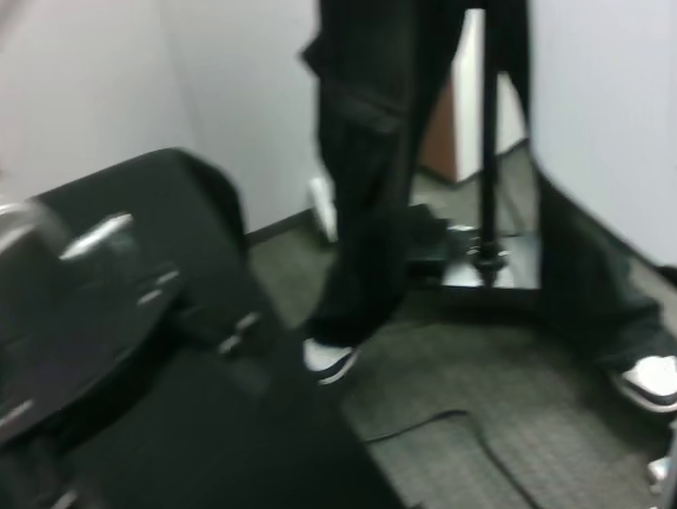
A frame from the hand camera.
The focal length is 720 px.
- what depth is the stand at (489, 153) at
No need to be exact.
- 4 ft
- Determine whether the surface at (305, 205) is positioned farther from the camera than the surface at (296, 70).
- yes
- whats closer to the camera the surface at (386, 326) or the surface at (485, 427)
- the surface at (485, 427)
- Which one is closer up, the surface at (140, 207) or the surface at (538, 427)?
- the surface at (140, 207)
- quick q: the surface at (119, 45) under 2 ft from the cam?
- no
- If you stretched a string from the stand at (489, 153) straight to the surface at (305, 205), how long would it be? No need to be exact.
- 2 ft
